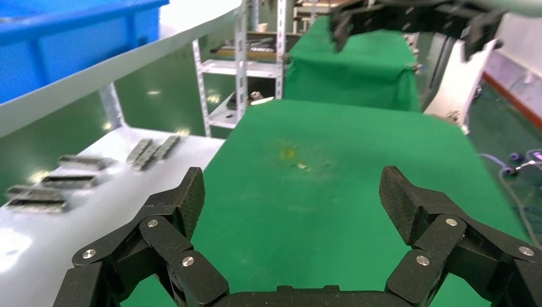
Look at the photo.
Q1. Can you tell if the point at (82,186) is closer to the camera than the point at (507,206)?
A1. no

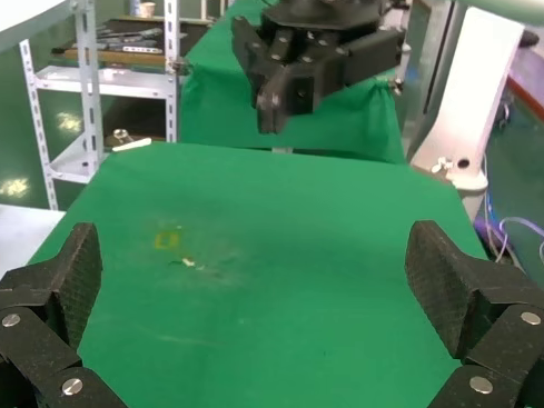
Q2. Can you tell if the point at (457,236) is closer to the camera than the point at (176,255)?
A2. no

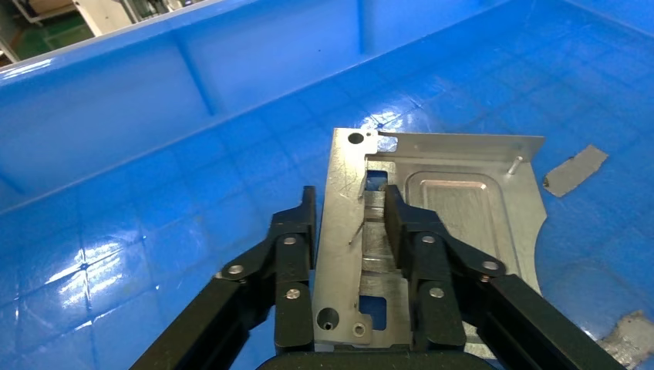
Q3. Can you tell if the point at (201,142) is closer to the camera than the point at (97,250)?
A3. no

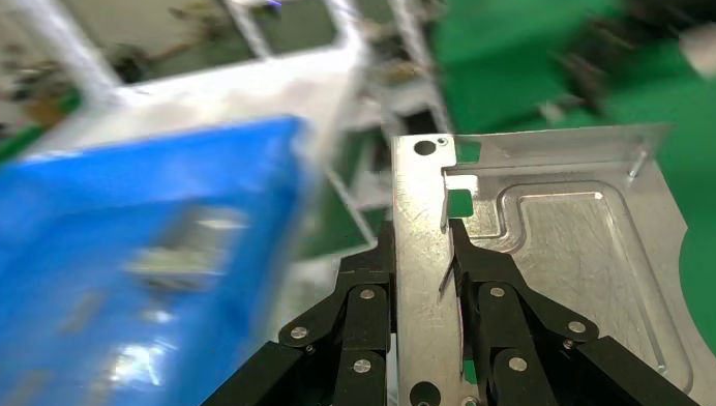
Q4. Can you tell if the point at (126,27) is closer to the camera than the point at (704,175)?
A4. no

